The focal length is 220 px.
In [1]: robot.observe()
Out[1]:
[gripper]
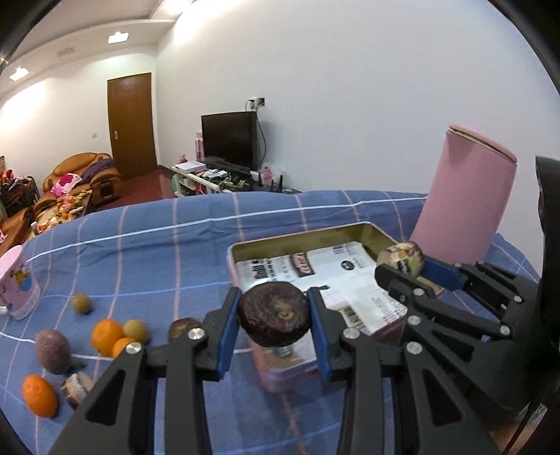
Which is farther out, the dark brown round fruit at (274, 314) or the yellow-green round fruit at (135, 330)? Probably the yellow-green round fruit.
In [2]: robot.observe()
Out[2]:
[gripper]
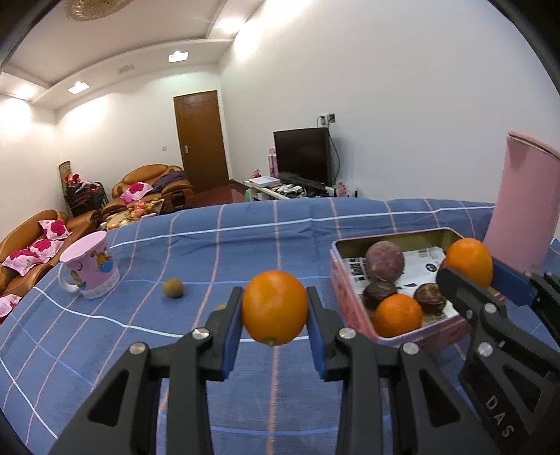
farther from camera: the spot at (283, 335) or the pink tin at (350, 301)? It would be the pink tin at (350, 301).
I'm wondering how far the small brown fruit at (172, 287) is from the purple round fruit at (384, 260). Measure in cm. My estimate is 25.5 centimeters.
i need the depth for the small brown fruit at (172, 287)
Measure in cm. It's about 24.7 centimeters away.
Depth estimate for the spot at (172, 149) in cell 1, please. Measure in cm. Maybe 301.3 centimeters.
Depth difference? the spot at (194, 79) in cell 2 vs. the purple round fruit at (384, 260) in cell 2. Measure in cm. 299.7 centimeters.
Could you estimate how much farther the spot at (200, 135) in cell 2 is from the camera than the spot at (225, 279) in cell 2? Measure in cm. Estimated 347.4 centimeters.
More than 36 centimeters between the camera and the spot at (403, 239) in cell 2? no
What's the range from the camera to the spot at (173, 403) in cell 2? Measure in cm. 4.4 centimeters or so.
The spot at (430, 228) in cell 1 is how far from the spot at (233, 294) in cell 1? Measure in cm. Looks like 29.4 centimeters.
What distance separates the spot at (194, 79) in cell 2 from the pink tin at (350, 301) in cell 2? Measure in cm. 476.5 centimeters
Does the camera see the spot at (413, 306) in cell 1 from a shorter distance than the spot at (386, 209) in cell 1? yes
